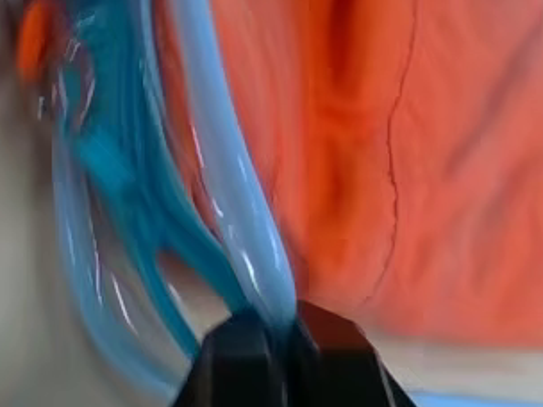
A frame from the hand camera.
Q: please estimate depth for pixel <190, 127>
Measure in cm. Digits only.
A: 9.6
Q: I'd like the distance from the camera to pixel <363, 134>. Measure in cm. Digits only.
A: 13.9
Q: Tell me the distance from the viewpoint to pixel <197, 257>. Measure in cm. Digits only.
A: 9.7
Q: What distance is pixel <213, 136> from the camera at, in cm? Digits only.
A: 9.2
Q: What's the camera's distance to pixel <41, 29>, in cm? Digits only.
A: 11.7
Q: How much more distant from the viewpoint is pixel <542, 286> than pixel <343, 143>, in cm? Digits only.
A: 3.9
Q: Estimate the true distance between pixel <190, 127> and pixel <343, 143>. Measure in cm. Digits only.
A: 4.7
